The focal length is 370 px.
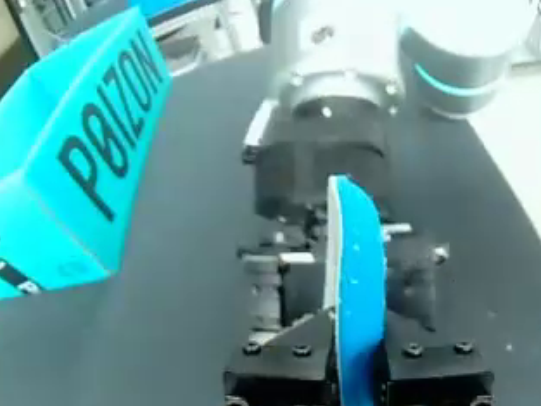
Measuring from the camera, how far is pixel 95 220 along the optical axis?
361mm

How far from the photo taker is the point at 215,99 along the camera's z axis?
0.54 metres

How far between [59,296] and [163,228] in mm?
162

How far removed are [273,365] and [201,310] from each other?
24.8 centimetres

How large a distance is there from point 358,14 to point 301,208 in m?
0.15

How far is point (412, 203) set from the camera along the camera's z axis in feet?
1.04

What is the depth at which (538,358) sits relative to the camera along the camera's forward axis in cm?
19.4

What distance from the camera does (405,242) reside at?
0.21m

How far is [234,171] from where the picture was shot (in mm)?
416

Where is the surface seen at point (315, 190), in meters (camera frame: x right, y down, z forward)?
(0.023, -0.006, 0.183)

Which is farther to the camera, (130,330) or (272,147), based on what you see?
(130,330)

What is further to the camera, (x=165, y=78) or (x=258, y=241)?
(x=165, y=78)

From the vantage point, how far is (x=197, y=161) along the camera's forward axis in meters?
0.45

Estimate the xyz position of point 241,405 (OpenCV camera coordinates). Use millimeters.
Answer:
(-9, 44, 72)

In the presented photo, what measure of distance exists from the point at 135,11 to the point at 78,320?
46.1cm

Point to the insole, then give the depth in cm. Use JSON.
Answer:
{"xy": [355, 329], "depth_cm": 9.4}

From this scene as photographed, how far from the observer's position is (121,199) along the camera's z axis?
0.41m

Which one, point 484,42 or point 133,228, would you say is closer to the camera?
point 484,42
